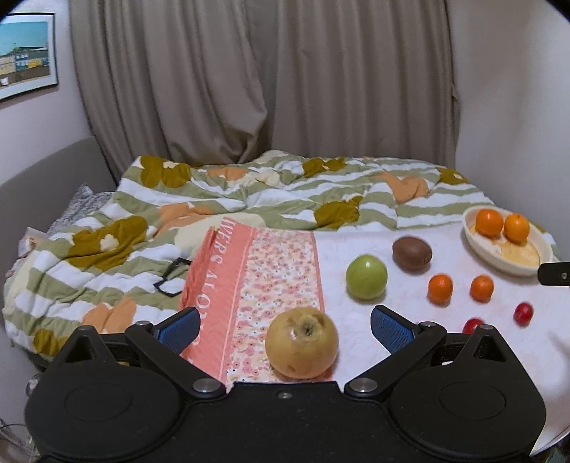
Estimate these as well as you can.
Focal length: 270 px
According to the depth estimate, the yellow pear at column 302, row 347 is 22.0 cm from the camera.
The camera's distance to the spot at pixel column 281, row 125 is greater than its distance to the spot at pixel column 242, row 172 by 21.7 cm.
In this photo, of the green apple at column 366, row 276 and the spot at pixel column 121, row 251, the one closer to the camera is the green apple at column 366, row 276.
